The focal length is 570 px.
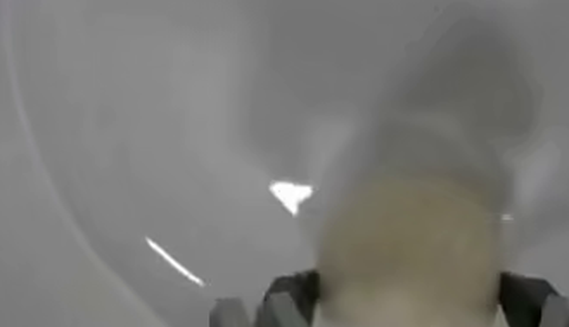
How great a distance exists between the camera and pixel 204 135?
0.248m

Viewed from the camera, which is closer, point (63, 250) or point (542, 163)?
point (542, 163)

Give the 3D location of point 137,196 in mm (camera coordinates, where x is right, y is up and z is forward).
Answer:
(-59, -13, 247)

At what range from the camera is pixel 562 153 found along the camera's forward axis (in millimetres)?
224

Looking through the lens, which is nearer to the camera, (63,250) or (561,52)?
(561,52)

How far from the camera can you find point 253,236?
0.251 meters

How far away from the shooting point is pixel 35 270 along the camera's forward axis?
28.0 centimetres

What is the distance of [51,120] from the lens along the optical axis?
243mm

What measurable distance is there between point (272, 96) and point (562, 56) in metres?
0.123

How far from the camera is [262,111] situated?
24.5 centimetres

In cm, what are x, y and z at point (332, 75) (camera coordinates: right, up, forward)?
(2.1, 3.7, 23.8)

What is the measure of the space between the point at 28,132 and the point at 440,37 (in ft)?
0.587

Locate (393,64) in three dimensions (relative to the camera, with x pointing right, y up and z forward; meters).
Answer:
(0.046, 0.041, 0.233)

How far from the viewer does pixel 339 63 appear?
0.237 meters

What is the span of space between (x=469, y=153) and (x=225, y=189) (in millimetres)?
105

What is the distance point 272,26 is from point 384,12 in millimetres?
47

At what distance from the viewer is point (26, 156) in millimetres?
274

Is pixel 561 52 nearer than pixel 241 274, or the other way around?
pixel 561 52

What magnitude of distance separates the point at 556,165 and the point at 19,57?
0.729ft

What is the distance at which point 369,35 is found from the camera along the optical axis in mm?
233

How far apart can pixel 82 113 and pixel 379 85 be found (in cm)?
12.1
